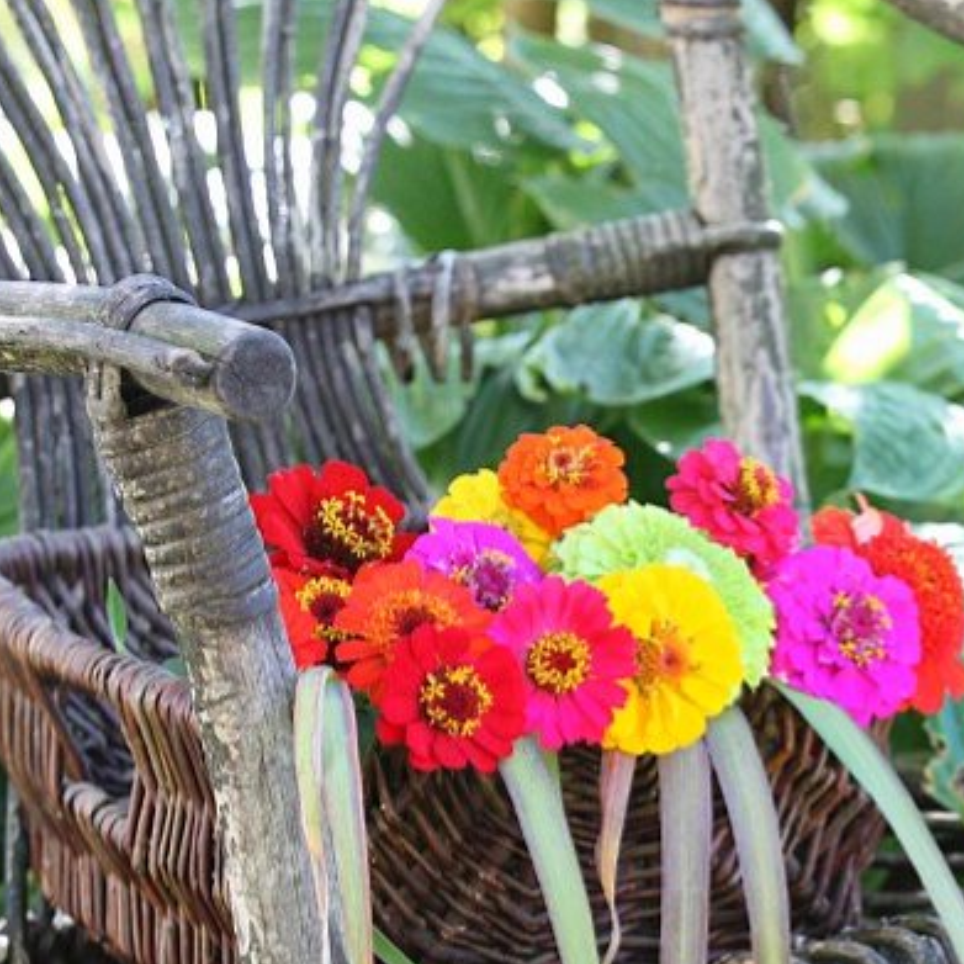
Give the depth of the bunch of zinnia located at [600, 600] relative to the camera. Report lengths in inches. I'd say 65.9 inches.
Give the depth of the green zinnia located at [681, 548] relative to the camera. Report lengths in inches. I'd say 68.5 inches.
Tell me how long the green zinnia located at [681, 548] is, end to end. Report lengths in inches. It's 3.4 inches long.
